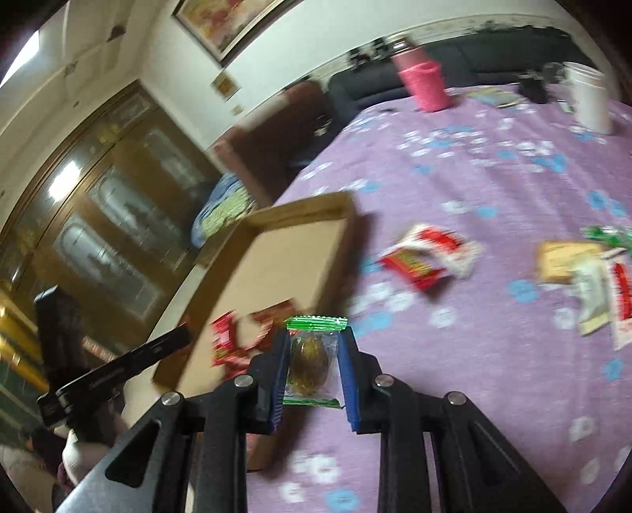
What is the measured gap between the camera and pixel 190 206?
2.855 metres

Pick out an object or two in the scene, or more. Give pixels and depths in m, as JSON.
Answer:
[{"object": "green-sealed sweet", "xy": [310, 361], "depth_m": 0.114}]

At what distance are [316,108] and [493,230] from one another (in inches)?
67.78

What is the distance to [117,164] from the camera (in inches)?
80.85

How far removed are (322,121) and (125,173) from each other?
97.31 inches

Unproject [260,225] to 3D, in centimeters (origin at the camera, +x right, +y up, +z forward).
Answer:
(-8.5, 7.6, 39.1)

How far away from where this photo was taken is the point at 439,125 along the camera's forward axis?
13.11 inches

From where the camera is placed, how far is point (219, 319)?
10.97 inches

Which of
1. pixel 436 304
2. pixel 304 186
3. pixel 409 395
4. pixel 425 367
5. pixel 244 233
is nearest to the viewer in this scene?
pixel 409 395

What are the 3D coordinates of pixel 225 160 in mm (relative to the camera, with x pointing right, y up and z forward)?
(-491, 641, 1224)

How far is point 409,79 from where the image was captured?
34.6 cm

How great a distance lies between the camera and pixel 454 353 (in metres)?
0.143

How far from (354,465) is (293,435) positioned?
5.8cm

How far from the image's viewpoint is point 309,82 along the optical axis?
1404mm

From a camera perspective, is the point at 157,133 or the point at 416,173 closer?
the point at 416,173

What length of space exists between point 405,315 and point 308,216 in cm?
20.2

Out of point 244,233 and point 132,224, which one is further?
point 132,224

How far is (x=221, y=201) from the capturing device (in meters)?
2.203
